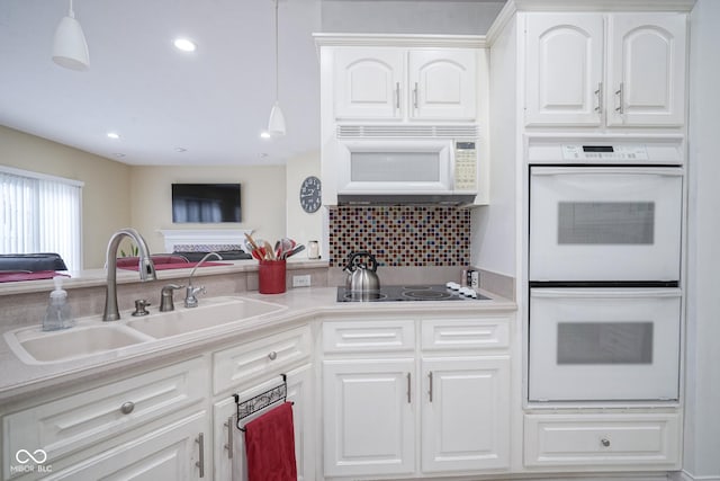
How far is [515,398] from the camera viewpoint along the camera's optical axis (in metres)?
1.55

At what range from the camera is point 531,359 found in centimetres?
155

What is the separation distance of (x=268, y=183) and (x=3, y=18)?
15.3 ft

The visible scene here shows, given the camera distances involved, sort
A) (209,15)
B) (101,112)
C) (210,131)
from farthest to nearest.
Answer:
(210,131)
(101,112)
(209,15)

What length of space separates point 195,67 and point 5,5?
1108 mm

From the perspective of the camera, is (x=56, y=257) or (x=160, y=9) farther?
(x=56, y=257)

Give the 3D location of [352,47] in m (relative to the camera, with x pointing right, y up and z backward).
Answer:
(-0.04, 1.06, -1.79)

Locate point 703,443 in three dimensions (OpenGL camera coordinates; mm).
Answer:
(1583, -933, -1504)

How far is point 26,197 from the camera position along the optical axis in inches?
187

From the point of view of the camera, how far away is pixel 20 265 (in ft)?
8.68

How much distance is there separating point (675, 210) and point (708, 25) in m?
0.85

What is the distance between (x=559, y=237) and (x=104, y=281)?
202 centimetres

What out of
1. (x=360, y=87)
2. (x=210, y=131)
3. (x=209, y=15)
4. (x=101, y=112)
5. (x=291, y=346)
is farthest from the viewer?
(x=210, y=131)

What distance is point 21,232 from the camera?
4.68 metres

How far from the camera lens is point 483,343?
1.56 meters

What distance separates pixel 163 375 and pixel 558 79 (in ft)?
6.59

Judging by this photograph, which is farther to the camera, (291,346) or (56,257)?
(56,257)

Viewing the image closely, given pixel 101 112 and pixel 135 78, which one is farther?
pixel 101 112

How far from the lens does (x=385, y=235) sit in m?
2.14

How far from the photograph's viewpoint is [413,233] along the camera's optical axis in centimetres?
215

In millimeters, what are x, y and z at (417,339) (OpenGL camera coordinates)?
(275, -470, -1549)

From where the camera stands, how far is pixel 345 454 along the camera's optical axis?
153cm

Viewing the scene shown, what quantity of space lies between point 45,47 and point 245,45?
156cm
